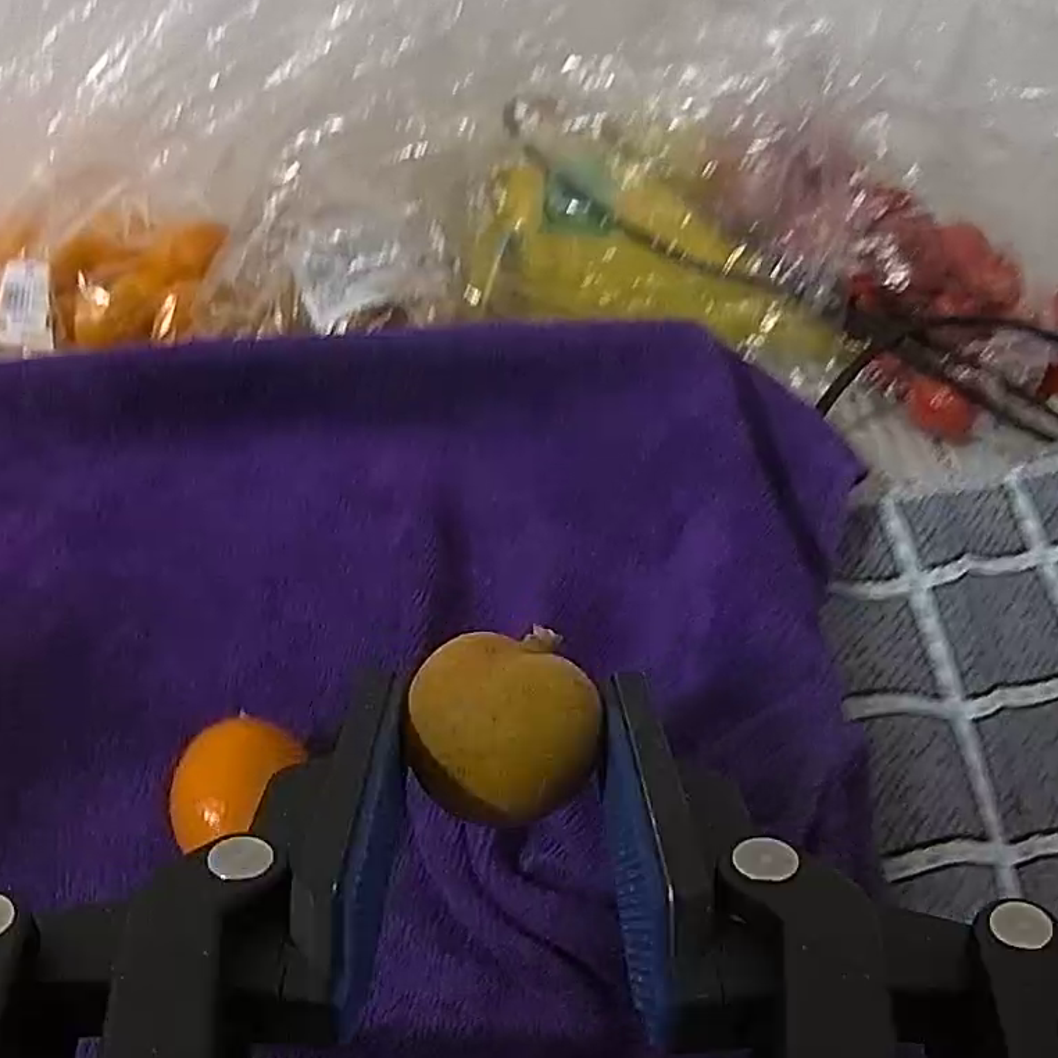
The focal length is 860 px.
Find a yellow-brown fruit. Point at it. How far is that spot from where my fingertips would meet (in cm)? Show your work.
Where the fingertips would meet: pixel (509, 716), depth: about 12.9 cm
Yellow-brown fruit: pixel (504, 737), depth: about 10.3 cm
Ahead = object depth - fingertip depth = 10.3 - 12.9 = -2.6 cm
Right of the fingertips: about -0.1 cm
Down from the fingertips: about -0.4 cm
Total distance = sqrt(ahead^2 + right^2 + down^2) = sqrt((-2.6)^2 + (-0.1)^2 + (-0.4)^2) = 2.6 cm
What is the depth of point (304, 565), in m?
0.229
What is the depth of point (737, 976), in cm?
6.5
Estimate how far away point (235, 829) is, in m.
0.146
